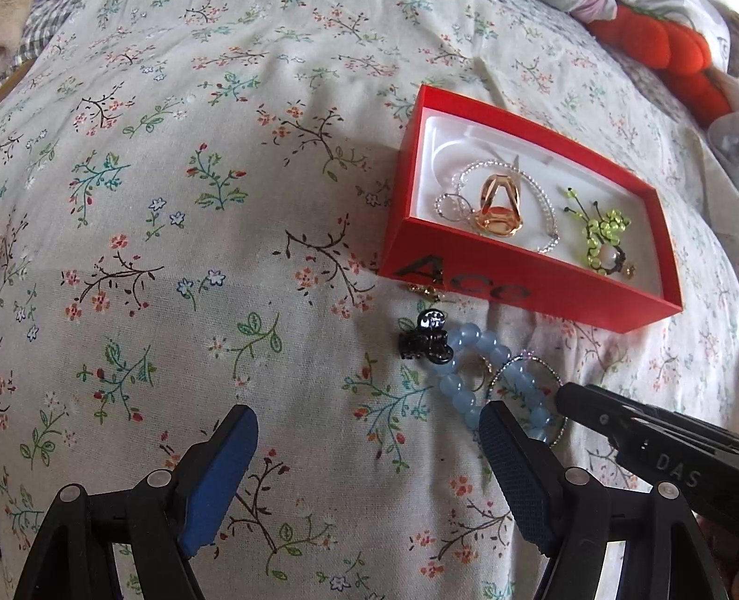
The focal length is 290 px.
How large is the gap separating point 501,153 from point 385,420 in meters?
0.159

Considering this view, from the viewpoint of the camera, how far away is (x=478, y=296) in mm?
181

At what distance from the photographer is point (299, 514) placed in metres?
0.125

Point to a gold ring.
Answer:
[498,209]

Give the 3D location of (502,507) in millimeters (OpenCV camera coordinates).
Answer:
(69, 106, 143)

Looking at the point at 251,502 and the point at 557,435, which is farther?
the point at 557,435

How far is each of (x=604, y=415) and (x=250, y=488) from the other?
0.540 feet

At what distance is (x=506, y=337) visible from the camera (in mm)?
180

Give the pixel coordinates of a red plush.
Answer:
(668,49)

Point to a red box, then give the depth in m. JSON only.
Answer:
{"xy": [533, 291], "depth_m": 0.162}

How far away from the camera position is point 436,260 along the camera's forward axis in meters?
0.152

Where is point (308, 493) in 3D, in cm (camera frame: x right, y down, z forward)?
(-2.7, 8.4, 13.0)

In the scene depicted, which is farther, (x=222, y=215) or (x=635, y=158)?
(x=635, y=158)

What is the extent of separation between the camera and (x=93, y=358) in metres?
0.123

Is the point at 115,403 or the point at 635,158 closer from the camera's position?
the point at 115,403

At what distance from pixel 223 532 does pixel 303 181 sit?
17.9 cm

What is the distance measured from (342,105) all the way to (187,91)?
0.376 ft

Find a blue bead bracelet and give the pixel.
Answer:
(468, 370)

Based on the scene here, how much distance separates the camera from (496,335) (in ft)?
0.581

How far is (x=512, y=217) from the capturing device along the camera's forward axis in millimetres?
151

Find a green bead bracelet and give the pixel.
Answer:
(603, 239)

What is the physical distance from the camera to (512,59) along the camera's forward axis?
0.980 ft
